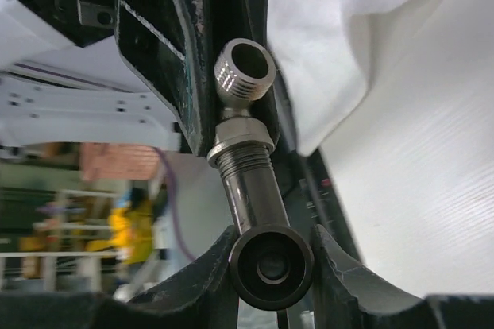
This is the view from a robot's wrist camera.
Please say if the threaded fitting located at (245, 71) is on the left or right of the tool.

left

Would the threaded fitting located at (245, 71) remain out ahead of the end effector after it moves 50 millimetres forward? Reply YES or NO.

NO

